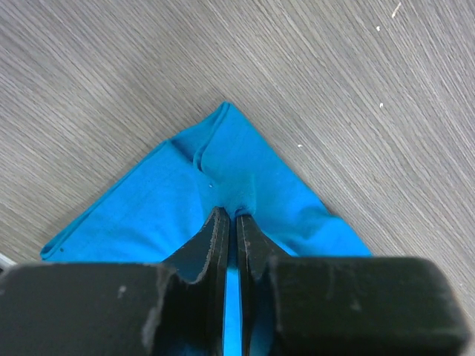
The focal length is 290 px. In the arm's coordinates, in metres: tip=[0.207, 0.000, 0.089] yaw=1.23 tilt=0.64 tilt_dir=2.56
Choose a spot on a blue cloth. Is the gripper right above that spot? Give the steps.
Blue cloth: at (218, 163)
Spot straight below the gripper: (216, 180)
Gap right in the picture: about 0.001 m
Gap up in the picture: about 0.013 m
Picture right, in the arm's axes = (cos(yaw), sin(yaw)) = (cos(1.23), sin(1.23)) = (0.334, 0.942)
Picture up, in the arm's axes = (-sin(yaw), cos(yaw)) = (-0.942, 0.334)
Move = gap right * picture right + gap up * picture up = 0.001 * (0.334, 0.942) + 0.013 * (-0.942, 0.334) = (-0.012, 0.005) m
Goal = tip + move = (0.207, 0.000) + (-0.012, 0.005) = (0.195, 0.005) m
Distance to move = sqrt((-0.012)^2 + 0.005^2) = 0.013 m
Lined up (within 0.02 m)? 0.013 < 0.02, so yes
